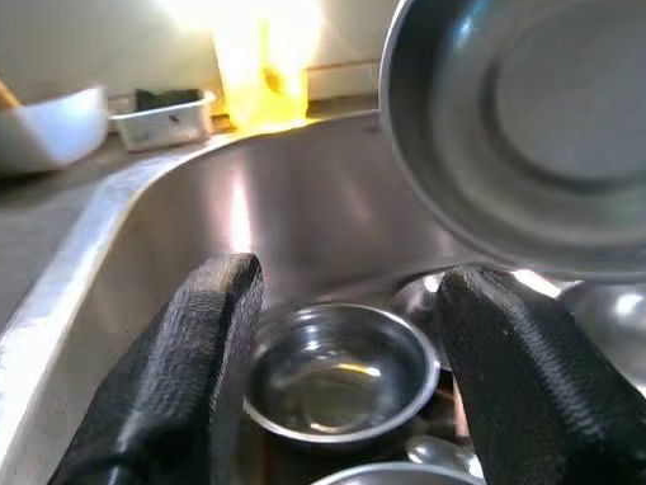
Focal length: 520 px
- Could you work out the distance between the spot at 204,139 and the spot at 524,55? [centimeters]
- Roughly 30.7 centimeters
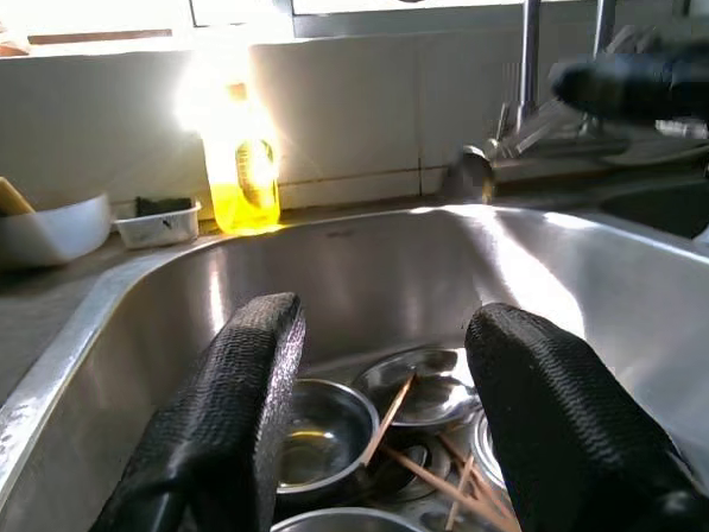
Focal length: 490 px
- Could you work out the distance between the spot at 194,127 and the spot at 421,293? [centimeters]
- Roughly 32.7 centimeters
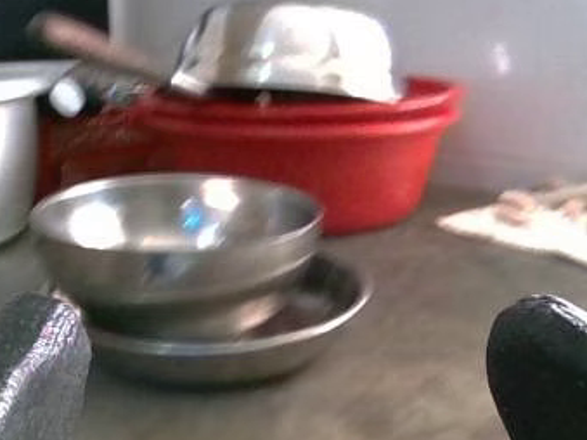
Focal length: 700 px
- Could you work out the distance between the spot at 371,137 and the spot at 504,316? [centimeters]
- Roughly 43.9 centimeters
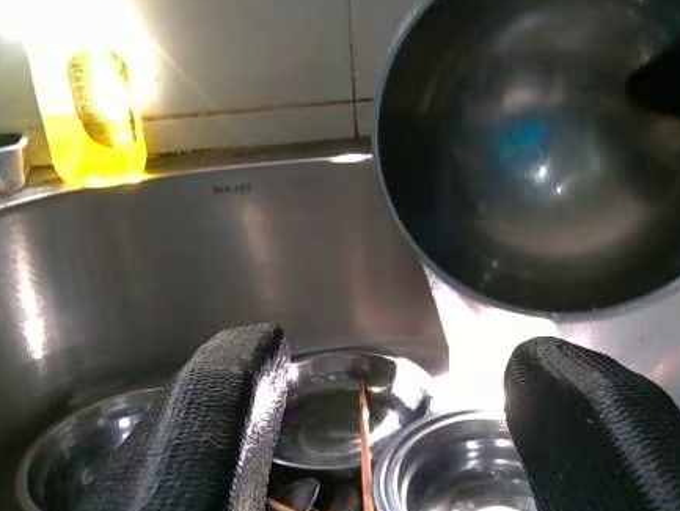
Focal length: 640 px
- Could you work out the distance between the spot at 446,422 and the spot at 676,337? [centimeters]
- Roughly 16.9 centimeters
